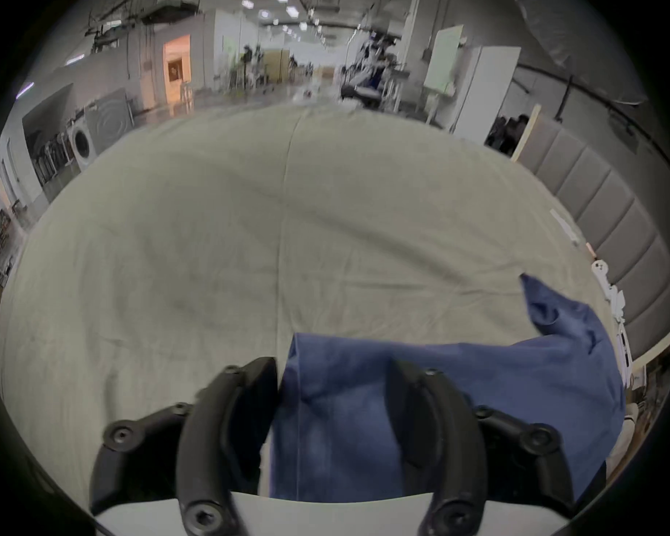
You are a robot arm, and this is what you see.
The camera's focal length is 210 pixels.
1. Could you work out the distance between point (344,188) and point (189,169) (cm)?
23.1 cm
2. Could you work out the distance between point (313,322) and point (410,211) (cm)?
17.1 cm
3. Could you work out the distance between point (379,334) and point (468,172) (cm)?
43.1 cm
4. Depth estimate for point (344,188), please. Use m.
0.232 m
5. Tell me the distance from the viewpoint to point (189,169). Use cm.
23.4 cm
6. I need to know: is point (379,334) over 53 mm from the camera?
Yes
